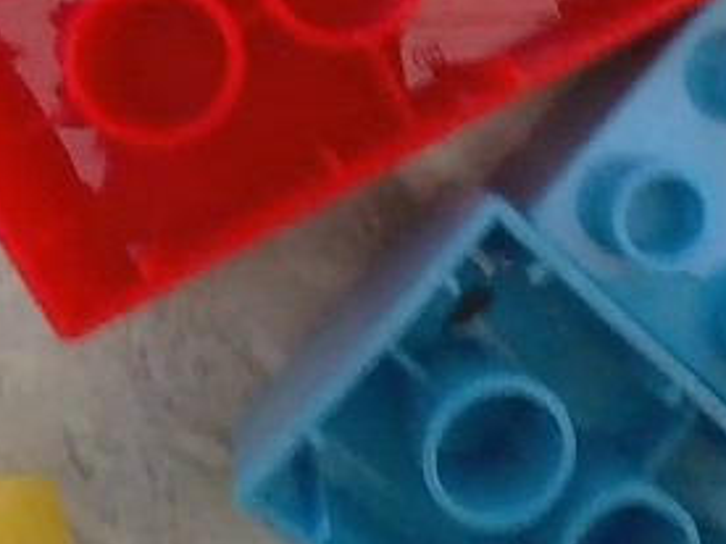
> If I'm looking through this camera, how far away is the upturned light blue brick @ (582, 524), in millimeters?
90mm
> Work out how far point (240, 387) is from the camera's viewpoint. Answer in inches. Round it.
4in
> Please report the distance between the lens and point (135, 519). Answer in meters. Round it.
0.11m
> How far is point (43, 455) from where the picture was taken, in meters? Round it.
0.11m
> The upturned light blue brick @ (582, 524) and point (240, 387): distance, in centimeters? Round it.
4cm
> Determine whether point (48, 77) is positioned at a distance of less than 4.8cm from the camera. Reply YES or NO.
NO
